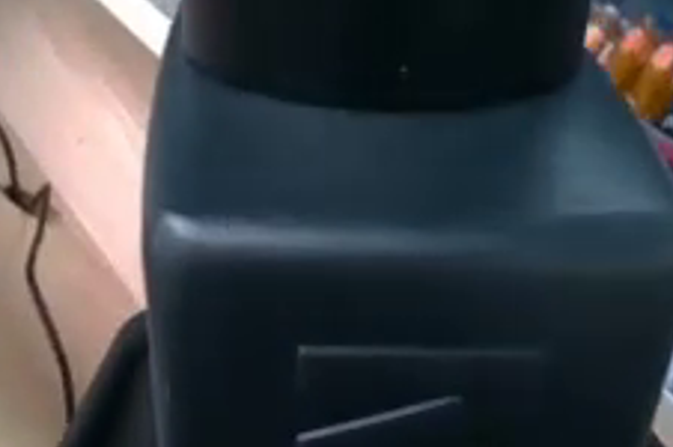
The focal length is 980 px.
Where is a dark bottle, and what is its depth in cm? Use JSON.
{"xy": [427, 233], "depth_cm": 6.1}
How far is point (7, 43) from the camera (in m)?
0.739
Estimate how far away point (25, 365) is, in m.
0.471
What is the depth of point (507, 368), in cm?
6.5
